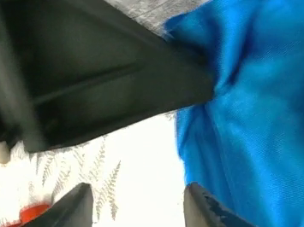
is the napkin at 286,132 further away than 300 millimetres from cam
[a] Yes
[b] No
[b]
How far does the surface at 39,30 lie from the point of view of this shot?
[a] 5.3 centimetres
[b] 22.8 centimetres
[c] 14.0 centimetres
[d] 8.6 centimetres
[c]
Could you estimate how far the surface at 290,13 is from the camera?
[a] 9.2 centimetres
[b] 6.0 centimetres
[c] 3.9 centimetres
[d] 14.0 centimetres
[d]
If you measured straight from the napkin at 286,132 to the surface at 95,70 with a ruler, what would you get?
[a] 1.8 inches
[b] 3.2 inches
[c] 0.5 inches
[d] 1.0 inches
[b]
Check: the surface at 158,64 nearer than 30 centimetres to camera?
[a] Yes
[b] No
[a]
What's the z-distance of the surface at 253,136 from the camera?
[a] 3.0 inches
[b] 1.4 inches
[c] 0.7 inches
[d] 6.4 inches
[d]
